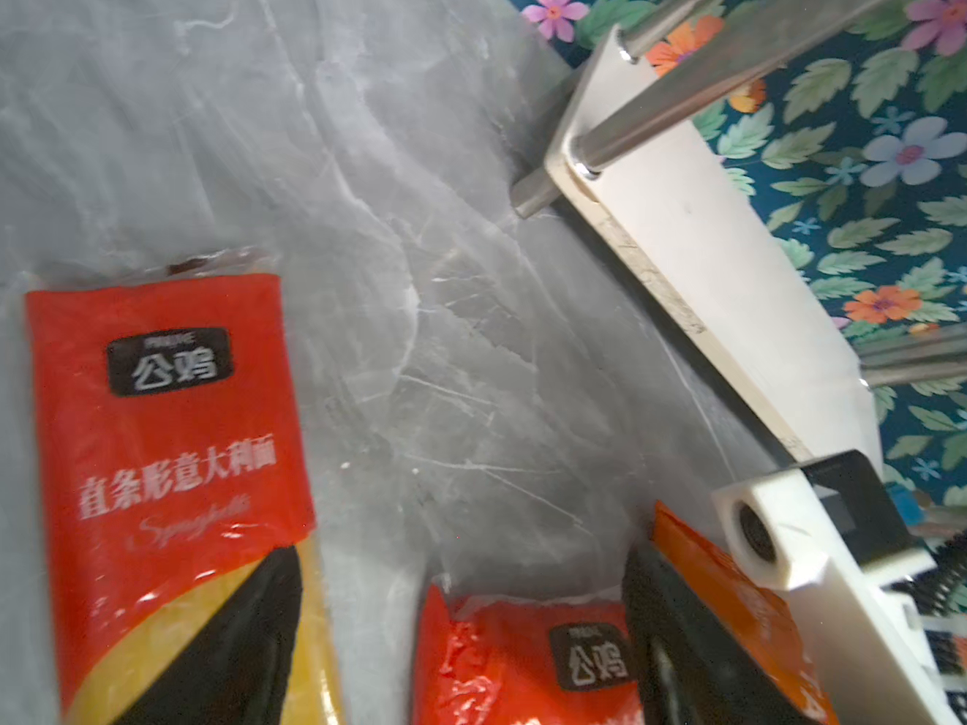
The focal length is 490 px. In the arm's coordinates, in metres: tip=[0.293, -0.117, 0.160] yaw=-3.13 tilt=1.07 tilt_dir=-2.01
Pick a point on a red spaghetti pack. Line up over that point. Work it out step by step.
Red spaghetti pack: pixel (211, 527)
Spot straight below the gripper: (244, 555)
Error right in the image: about -0.020 m
Error up in the image: about 0.009 m
Image right, in the arm's axes = (cos(yaw), sin(yaw)) = (cos(-3.13), sin(-3.13)) = (-1.000, -0.012)
Image up, in the arm's axes = (-sin(yaw), cos(yaw)) = (0.012, -1.000)
Move = error right * image right + error up * image up = -0.020 * (-1.000, -0.012) + 0.009 * (0.012, -1.000) = (0.020, -0.009) m
New position = tip + move = (0.293, -0.117) + (0.020, -0.009) = (0.313, -0.126) m
Distance to move = sqrt(0.020^2 + (-0.009)^2) = 0.022 m
Lined up already (within 0.02 m)? 0.022 >= 0.02, so no
